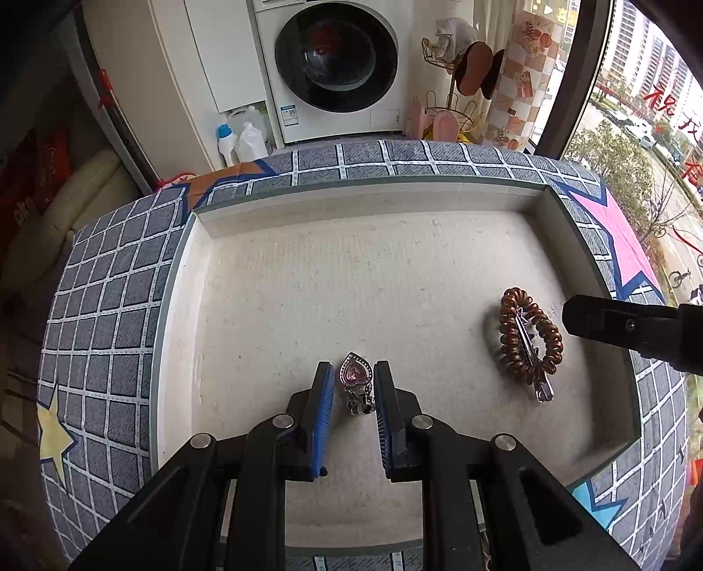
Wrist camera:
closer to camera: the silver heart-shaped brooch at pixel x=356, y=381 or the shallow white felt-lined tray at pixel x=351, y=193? the silver heart-shaped brooch
